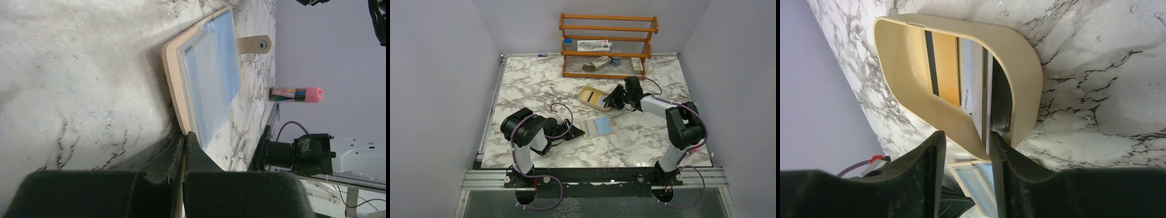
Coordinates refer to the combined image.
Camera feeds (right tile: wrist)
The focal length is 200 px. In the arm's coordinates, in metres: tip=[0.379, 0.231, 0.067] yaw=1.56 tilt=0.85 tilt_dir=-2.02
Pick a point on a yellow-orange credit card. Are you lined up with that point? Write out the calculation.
Yellow-orange credit card: pixel (944, 67)
Where the gripper would land, going straight down: (988, 122)
Error right in the image: about -0.075 m
Error up in the image: about 0.024 m
Image right, in the arm's axes = (cos(yaw), sin(yaw)) = (cos(1.56), sin(1.56)) = (0.011, 1.000)
Image up, in the arm's axes = (-sin(yaw), cos(yaw)) = (-1.000, 0.011)
Move = error right * image right + error up * image up = -0.075 * (0.011, 1.000) + 0.024 * (-1.000, 0.011) = (-0.025, -0.075) m
Target = tip + move = (0.379, 0.231) + (-0.025, -0.075) = (0.354, 0.156) m
Length of the move = sqrt((-0.025)^2 + (-0.075)^2) = 0.079 m
Lined up (within 0.02 m)? 0.079 >= 0.02, so no
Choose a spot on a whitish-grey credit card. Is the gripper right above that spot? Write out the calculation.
Whitish-grey credit card: pixel (973, 86)
Where the gripper would land, going straight down: (988, 122)
Error right in the image: about -0.028 m
Error up in the image: about 0.020 m
Image right, in the arm's axes = (cos(yaw), sin(yaw)) = (cos(1.56), sin(1.56)) = (0.011, 1.000)
Image up, in the arm's axes = (-sin(yaw), cos(yaw)) = (-1.000, 0.011)
Move = error right * image right + error up * image up = -0.028 * (0.011, 1.000) + 0.020 * (-1.000, 0.011) = (-0.020, -0.028) m
Target = tip + move = (0.379, 0.231) + (-0.020, -0.028) = (0.359, 0.203) m
Length of the move = sqrt((-0.020)^2 + (-0.028)^2) = 0.034 m
Lined up (within 0.02 m)? 0.034 >= 0.02, so no
